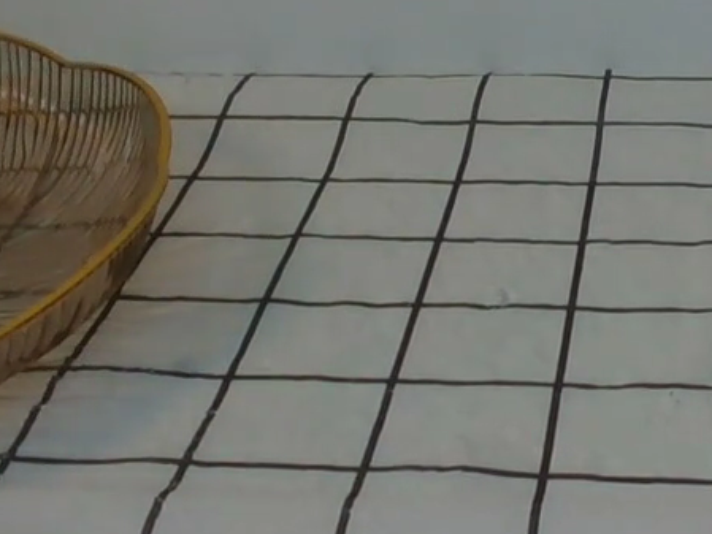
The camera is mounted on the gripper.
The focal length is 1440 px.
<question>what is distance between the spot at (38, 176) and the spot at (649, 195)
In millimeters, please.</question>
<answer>210</answer>
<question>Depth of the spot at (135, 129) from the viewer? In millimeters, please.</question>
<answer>488</answer>
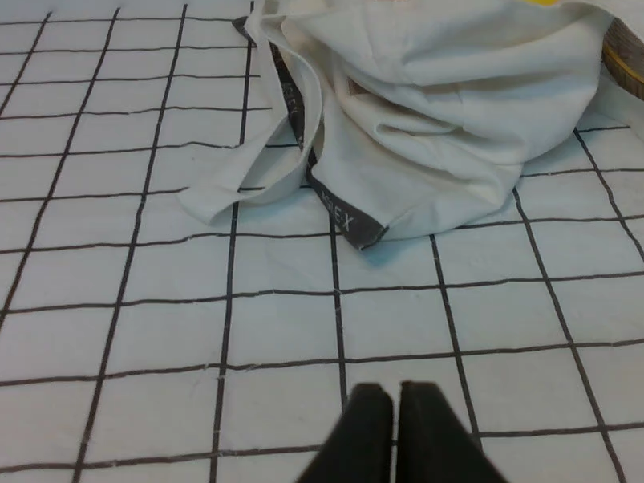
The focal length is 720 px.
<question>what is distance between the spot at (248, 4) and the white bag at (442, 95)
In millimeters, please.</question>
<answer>234</answer>
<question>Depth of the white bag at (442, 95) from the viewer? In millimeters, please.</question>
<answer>360</answer>
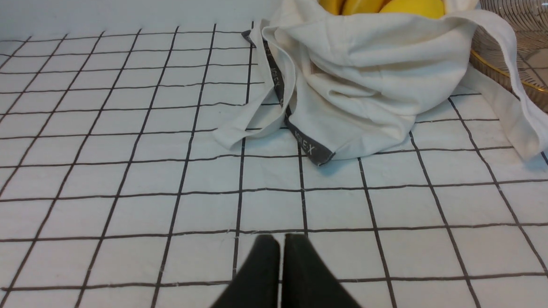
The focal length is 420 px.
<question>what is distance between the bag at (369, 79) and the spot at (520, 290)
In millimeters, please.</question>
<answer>191</answer>
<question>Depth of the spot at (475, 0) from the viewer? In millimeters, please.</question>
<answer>393</answer>
